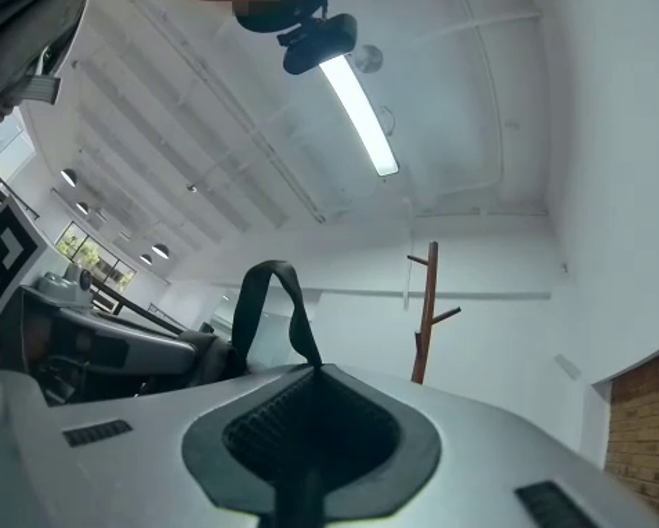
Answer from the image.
Question: Please tell me the depth of point [359, 260] as seen from the camera.
Answer: around 2.5 m

Question: what's the real distance point [346, 326] to point [368, 286]
Answer: around 0.5 m

Question: I'd like the distance from the camera to point [346, 326].
Answer: around 2.1 m

Question: At what distance from the camera does point [209, 108] appear?
Answer: around 2.3 m

